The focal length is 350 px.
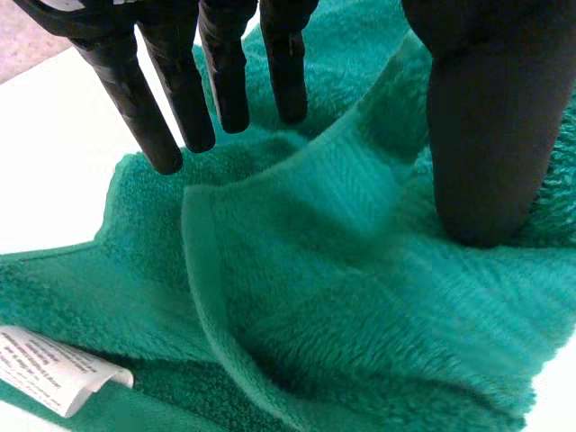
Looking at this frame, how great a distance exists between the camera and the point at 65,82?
0.408m

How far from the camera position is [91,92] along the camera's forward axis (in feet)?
1.197

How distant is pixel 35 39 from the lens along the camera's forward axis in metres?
0.480

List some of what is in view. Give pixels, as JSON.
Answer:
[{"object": "smooth white label", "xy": [57, 371]}]

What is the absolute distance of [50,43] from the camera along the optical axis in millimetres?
493

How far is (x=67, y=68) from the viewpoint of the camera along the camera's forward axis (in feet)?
1.453
